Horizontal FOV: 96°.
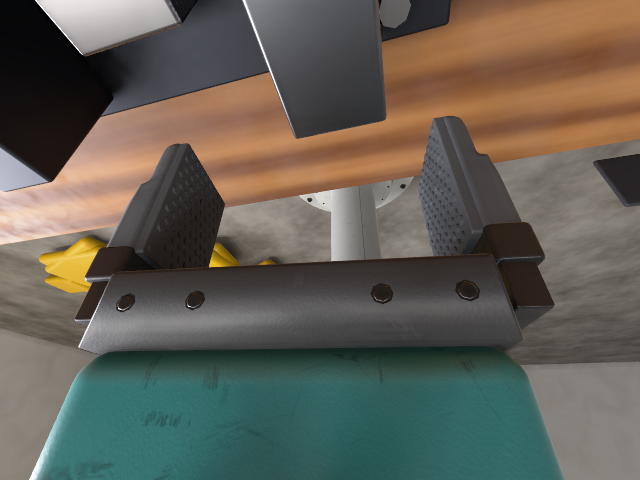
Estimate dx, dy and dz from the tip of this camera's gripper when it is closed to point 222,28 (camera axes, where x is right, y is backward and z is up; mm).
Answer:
(-51, -34, 86)

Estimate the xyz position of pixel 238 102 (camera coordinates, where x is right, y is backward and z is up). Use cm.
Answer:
(-6.1, -21.7, 10.2)

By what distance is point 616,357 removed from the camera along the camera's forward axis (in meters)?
4.020

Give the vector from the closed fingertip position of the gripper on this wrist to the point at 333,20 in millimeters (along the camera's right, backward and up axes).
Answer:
(8, 37, 36)

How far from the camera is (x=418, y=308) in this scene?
2.39 inches

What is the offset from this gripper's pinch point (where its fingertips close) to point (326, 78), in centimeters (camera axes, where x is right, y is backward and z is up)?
(0.6, 2.2, 2.6)

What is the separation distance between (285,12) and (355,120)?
1.74 inches

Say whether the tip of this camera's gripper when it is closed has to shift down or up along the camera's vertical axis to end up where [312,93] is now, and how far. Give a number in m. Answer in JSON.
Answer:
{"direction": "up", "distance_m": 0.023}

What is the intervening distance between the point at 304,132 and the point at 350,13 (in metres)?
0.045

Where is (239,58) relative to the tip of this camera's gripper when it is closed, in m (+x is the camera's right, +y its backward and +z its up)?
(-0.045, -0.047, 0.077)

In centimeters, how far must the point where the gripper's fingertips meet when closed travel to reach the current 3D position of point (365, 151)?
13.9

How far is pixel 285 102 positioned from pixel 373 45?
3.7 centimetres

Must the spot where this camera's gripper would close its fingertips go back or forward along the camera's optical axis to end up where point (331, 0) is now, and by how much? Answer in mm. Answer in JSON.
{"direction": "back", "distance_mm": 41}

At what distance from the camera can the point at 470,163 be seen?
9.0 centimetres

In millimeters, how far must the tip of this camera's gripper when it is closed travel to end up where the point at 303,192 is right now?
170

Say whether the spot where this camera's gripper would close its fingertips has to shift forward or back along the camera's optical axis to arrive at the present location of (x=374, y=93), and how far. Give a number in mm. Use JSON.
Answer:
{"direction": "back", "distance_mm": 18}

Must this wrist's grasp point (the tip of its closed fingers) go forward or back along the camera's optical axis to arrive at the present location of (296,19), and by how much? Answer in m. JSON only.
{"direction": "back", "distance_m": 0.037}

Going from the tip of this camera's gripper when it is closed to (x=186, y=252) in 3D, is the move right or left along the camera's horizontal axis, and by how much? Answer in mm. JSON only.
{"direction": "left", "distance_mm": 47}

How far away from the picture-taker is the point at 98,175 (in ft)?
0.922

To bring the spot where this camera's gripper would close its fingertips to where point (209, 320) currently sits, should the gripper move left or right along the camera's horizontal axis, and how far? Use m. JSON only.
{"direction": "left", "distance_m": 0.021}
